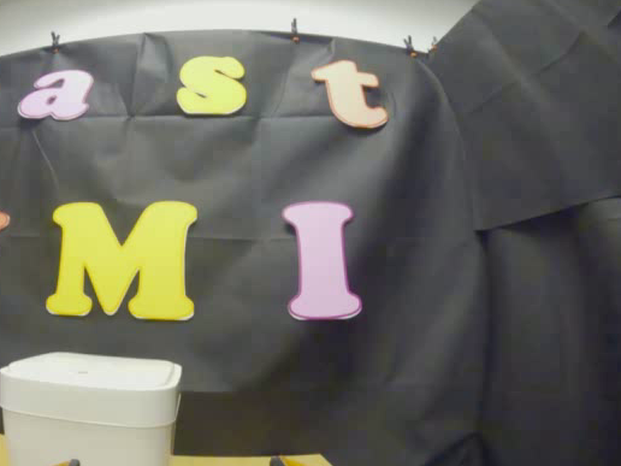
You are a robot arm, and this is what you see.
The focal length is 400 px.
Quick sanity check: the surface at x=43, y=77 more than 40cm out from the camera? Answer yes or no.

Yes

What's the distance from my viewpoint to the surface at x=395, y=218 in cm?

94.5

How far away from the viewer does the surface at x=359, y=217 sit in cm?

91.9

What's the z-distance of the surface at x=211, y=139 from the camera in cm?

95.5

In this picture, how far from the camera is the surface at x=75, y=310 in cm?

73.9

